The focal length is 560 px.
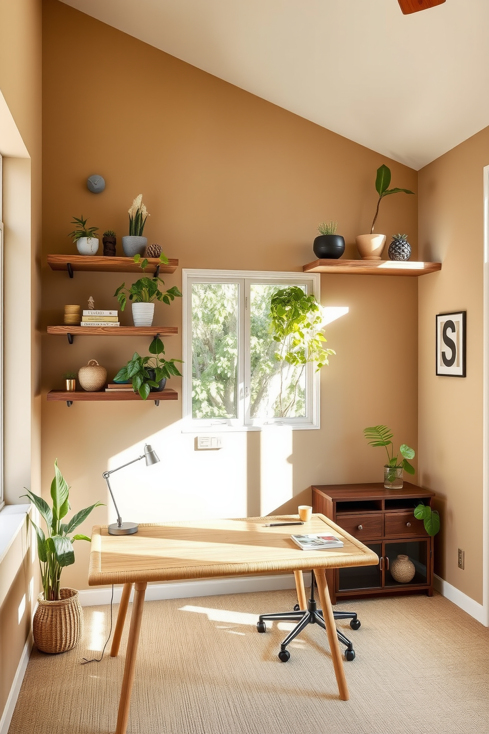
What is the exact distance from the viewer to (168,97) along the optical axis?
12.0 feet

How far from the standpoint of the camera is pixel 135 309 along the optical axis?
3396 mm

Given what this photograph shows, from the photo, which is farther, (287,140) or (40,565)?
(287,140)

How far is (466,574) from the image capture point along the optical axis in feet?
11.6

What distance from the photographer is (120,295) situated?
355cm

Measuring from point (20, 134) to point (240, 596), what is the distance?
3008mm

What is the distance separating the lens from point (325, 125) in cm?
389

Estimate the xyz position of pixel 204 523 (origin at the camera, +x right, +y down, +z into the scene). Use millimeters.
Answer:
(-216, 838, 3029)

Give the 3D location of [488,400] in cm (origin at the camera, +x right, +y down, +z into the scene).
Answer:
(144, 20, 332)

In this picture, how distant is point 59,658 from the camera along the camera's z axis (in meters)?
2.96

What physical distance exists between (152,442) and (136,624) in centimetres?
143

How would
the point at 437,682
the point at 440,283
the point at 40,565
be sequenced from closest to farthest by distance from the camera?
1. the point at 437,682
2. the point at 40,565
3. the point at 440,283

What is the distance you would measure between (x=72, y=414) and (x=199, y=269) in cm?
123

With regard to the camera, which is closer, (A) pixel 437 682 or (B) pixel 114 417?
(A) pixel 437 682

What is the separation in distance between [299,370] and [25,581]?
2.16 m

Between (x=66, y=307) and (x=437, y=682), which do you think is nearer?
(x=437, y=682)

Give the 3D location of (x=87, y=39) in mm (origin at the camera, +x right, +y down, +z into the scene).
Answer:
(-982, -2047, 3531)

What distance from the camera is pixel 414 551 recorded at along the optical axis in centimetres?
391

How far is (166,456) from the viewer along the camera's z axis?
3.70 metres

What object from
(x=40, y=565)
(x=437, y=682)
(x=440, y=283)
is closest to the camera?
(x=437, y=682)

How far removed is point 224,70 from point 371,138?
42.7 inches

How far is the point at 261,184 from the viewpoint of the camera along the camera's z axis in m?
3.82

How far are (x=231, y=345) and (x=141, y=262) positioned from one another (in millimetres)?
903
